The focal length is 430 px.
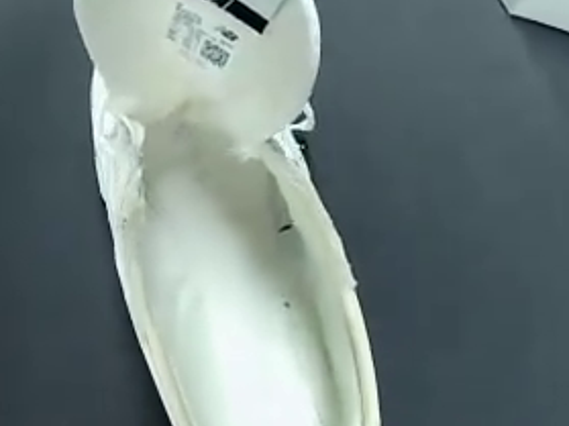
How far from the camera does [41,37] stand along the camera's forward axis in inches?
11.36

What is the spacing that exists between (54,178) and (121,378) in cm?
13.1

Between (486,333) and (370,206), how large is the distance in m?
0.104

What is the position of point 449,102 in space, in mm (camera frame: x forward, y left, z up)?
(296, -120, 87)

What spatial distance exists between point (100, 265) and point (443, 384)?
0.205 m

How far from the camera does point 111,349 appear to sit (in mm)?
205

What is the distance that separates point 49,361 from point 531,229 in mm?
316

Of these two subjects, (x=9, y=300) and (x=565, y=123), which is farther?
(x=565, y=123)

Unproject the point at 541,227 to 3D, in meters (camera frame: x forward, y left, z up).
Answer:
(0.267, -0.181, 0.001)

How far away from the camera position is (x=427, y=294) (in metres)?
0.237

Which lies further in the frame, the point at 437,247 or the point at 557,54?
the point at 557,54

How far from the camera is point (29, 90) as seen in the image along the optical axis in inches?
10.48

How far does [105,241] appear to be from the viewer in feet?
0.747

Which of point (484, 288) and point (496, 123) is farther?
point (496, 123)

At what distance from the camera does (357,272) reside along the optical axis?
0.776 feet

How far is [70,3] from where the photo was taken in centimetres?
30.6

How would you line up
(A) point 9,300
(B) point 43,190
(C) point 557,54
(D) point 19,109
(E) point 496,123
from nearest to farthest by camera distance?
(A) point 9,300 < (B) point 43,190 < (D) point 19,109 < (E) point 496,123 < (C) point 557,54

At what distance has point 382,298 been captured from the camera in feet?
0.763

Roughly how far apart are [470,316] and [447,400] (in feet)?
0.171

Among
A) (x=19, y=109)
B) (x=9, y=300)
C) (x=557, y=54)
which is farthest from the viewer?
(x=557, y=54)

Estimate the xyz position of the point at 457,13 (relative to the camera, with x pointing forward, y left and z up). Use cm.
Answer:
(34.6, -15.6, 19.5)

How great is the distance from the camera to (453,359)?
0.223 meters

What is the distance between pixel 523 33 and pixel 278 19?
0.366 m
